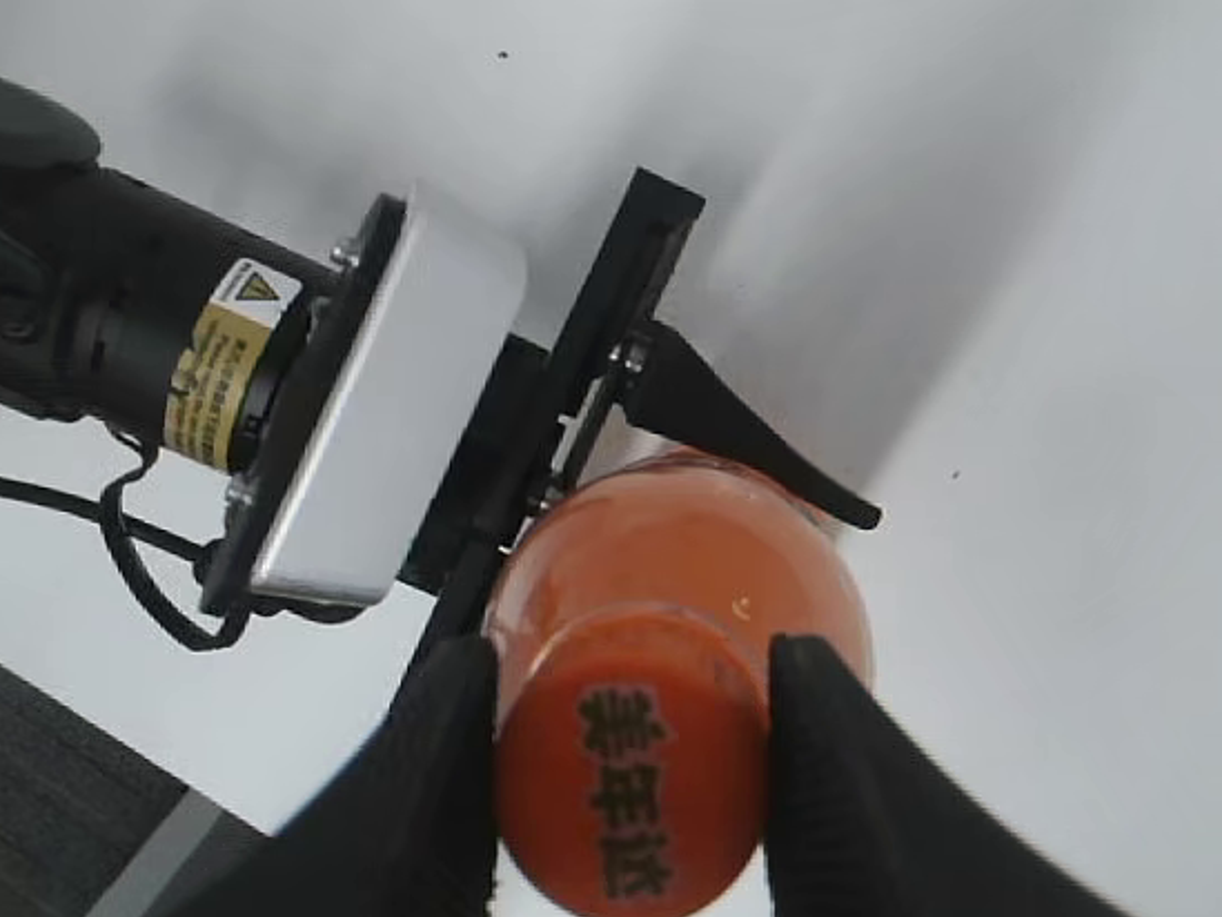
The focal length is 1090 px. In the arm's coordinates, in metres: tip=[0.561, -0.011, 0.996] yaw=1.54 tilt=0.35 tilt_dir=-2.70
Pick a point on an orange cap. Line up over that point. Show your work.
Orange cap: at (631, 751)
Spot straight below the gripper: (637, 724)
Error right in the image ~ 0.000 m
Error up in the image ~ 0.000 m
Image right, in the arm's axes = (cos(yaw), sin(yaw)) = (cos(1.54), sin(1.54)) = (0.031, 1.000)
Image up, in the arm's axes = (-sin(yaw), cos(yaw)) = (-1.000, 0.031)
Move = error right * image right + error up * image up = 0.000 * (0.031, 1.000) + 0.000 * (-1.000, 0.031) = (0.000, 0.000) m
New position = tip + move = (0.561, -0.011) + (0.000, 0.000) = (0.561, -0.011) m
Length of the move = sqrt(0.000**2 + 0.000**2) = 0.000 m
Already lined up (within 0.02 m)? 0.000 < 0.02, so yes
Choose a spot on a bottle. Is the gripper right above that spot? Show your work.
Bottle: at (639, 602)
Spot straight below the gripper: (637, 724)
Error right in the image ~ -0.001 m
Error up in the image ~ 0.012 m
Image right, in the arm's axes = (cos(yaw), sin(yaw)) = (cos(1.54), sin(1.54)) = (0.031, 1.000)
Image up, in the arm's axes = (-sin(yaw), cos(yaw)) = (-1.000, 0.031)
Move = error right * image right + error up * image up = -0.001 * (0.031, 1.000) + 0.012 * (-1.000, 0.031) = (-0.012, -0.001) m
New position = tip + move = (0.561, -0.011) + (-0.012, -0.001) = (0.549, -0.012) m
Length of the move = sqrt((-0.012)**2 + (-0.001)**2) = 0.012 m
Lined up (within 0.02 m)? 0.012 < 0.02, so yes
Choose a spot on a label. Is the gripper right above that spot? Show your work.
Label: at (245, 310)
Spot straight below the gripper: (637, 724)
Error right in the image ~ -0.106 m
Error up in the image ~ 0.052 m
Image right, in the arm's axes = (cos(yaw), sin(yaw)) = (cos(1.54), sin(1.54)) = (0.031, 1.000)
Image up, in the arm's axes = (-sin(yaw), cos(yaw)) = (-1.000, 0.031)
Move = error right * image right + error up * image up = -0.106 * (0.031, 1.000) + 0.052 * (-1.000, 0.031) = (-0.055, -0.104) m
New position = tip + move = (0.561, -0.011) + (-0.055, -0.104) = (0.506, -0.115) m
Length of the move = sqrt((-0.055)**2 + (-0.104)**2) = 0.118 m
Lined up (within 0.02 m)? 0.118 >= 0.02, so no
